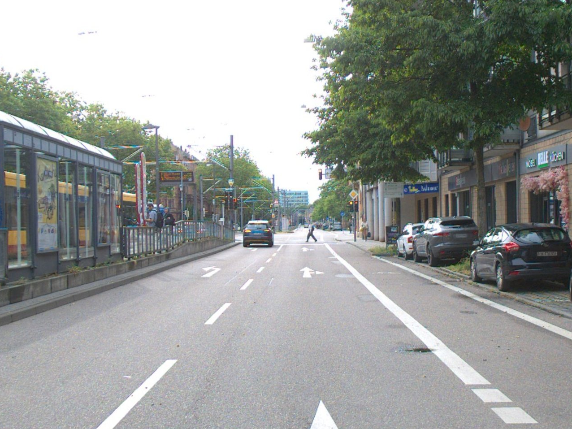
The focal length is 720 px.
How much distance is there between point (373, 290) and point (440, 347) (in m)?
7.73

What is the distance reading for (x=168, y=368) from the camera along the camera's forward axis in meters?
7.54

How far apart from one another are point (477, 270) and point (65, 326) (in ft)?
37.6

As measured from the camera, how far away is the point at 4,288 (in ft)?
40.2

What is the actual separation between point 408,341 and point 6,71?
7358 cm

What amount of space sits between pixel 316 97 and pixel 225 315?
88.0 ft

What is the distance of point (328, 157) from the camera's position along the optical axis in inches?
1381

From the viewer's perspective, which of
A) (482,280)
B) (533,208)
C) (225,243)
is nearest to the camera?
(482,280)

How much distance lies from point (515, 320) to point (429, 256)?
14.6 m

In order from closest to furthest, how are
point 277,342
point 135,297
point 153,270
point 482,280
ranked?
point 277,342
point 135,297
point 482,280
point 153,270

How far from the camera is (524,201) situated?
1172 inches

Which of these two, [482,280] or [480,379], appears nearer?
[480,379]

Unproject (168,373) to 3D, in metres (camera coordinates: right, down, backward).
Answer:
(-1.16, 1.50, -7.19)

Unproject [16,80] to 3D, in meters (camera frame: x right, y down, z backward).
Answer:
(-27.75, -13.17, -76.40)

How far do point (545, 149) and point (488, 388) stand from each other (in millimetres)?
22491

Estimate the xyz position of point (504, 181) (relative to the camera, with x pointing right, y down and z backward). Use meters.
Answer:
(10.02, -1.44, -32.75)

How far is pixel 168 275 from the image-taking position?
2118cm

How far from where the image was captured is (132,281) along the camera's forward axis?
18909mm

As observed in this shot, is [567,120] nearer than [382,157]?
Yes

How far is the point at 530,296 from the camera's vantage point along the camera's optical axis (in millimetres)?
14554

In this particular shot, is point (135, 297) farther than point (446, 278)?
No

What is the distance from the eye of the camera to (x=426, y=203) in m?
54.8

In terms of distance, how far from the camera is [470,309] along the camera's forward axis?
12533 mm
